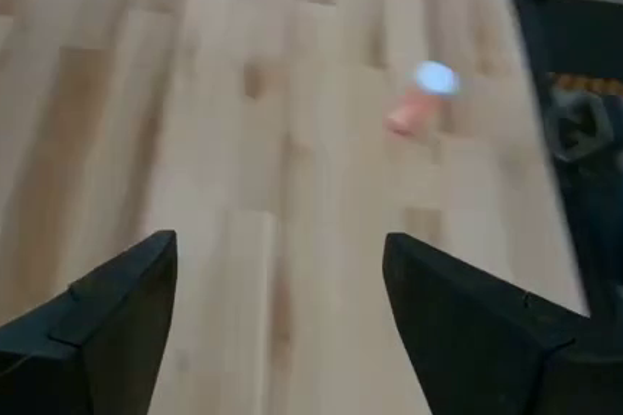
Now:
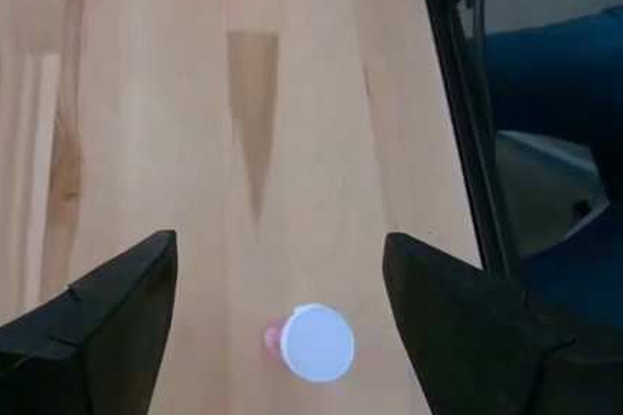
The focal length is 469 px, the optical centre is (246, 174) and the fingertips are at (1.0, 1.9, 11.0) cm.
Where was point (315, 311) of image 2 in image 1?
out of view
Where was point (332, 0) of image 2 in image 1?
[482, 185]
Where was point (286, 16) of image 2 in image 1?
[446, 196]
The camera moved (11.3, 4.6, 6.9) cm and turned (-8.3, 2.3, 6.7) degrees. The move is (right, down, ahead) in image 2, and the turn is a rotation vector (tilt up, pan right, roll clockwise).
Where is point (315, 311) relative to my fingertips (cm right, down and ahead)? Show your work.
Same point in image 1: out of view, so can't triangulate
Depth by eye ≈ 17.9 cm
Right of the camera = (x - centre x) × depth / focal length = (315 - 246) × 17.9 / 469 = 2.6 cm
Down from the camera = (y - centre y) × depth / focal length = (311 - 174) × 17.9 / 469 = 5.2 cm
From the fingertips = (right, down, depth) - fingertips = (2.6, 5.2, 17.9) - (1.0, 1.9, 11.0) = (1.6, 3.3, 6.9) cm
Would closing now pinch that exact spot? no
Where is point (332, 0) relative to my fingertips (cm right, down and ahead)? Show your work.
Same point in image 1: (482, 185)
Lens distortion: small
Corrected for the turn = (482, 185) rotated by (8.3, -2.3, -6.7) degrees = (457, 91)
Disparity in x = 457 - 332 = 125 px
Pixels from centre = 457 - 246 = 211 px
Depth = (focal length × move right - pixels from centre × move ahead) / disparity = (469 × 11.3 - 211 × 6.9) / 125 = (5299.7 - 1455.9) / 125 = 3843.8 / 125 = 30.8 cm
Right of the camera = (x - centre x) × depth / focal length = (332 - 246) × 30.8 / 469 = 5.6 cm
Down from the camera = (y - centre y) × depth / focal length = (0 - 174) × 30.8 / 469 = -11.4 cm
From the fingertips = (right, down, depth) - fingertips = (5.6, -11.4, 30.8) - (1.0, 1.9, 11.0) = (4.6, -13.3, 19.8) cm
Would closing now pinch that exact spot? no
